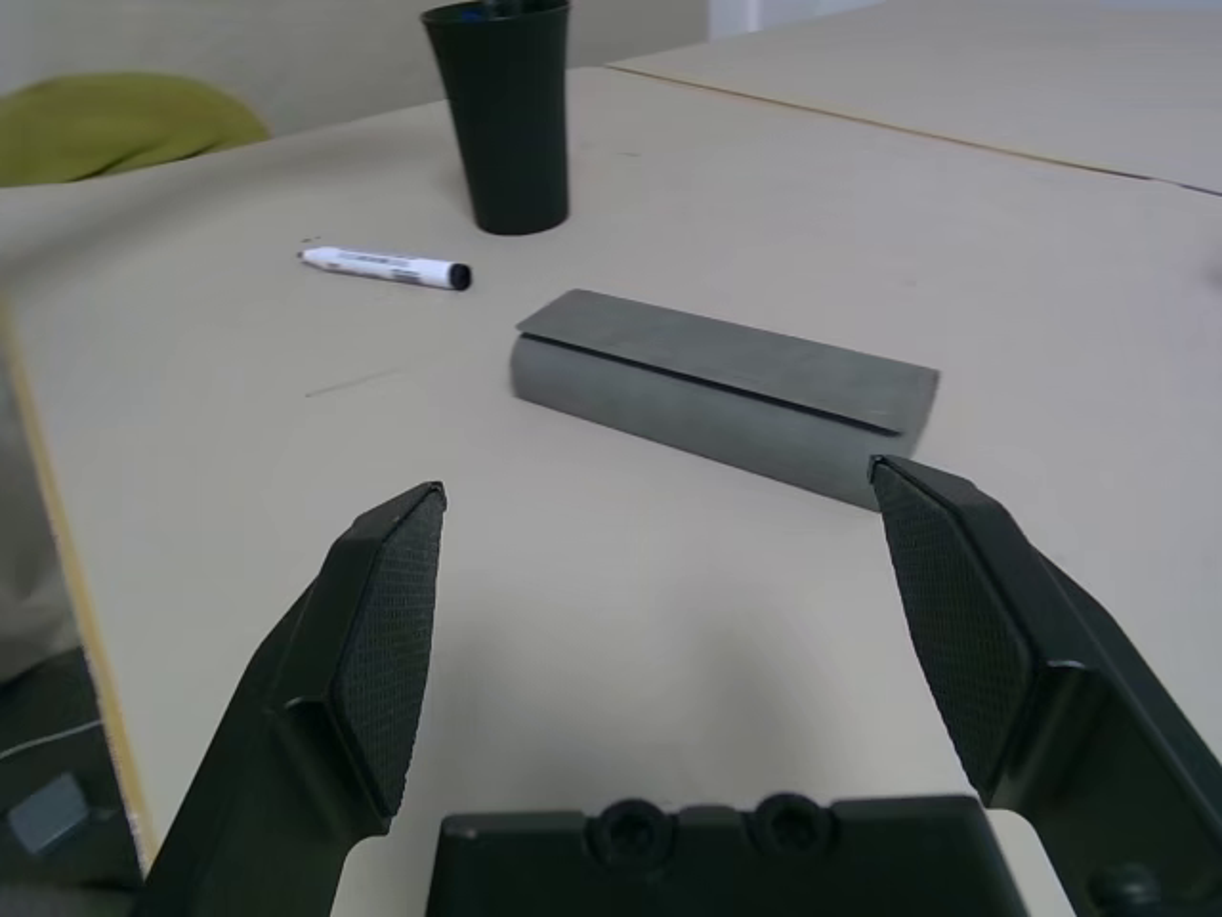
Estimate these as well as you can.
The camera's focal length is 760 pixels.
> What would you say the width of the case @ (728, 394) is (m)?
0.050
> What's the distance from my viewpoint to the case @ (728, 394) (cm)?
24.5
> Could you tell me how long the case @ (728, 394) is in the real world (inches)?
5.7
